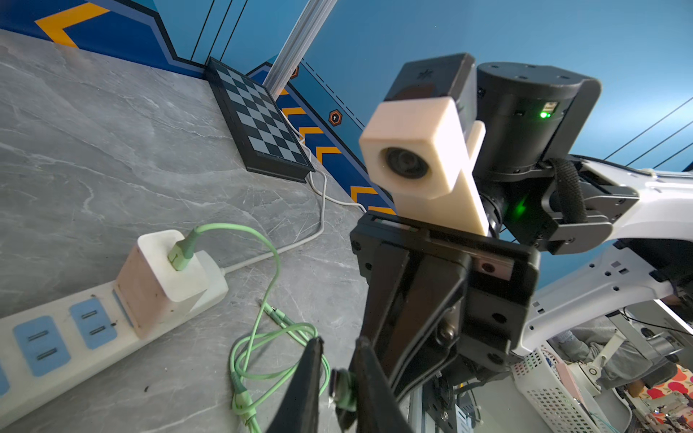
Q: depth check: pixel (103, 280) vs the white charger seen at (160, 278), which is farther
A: Pixel (103, 280).
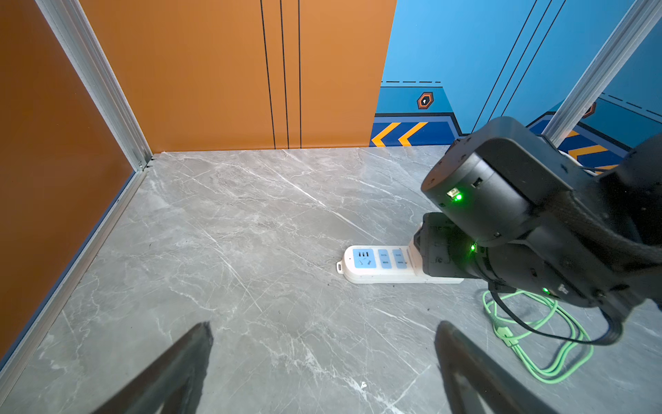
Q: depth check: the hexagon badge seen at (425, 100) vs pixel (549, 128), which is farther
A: Pixel (549, 128).
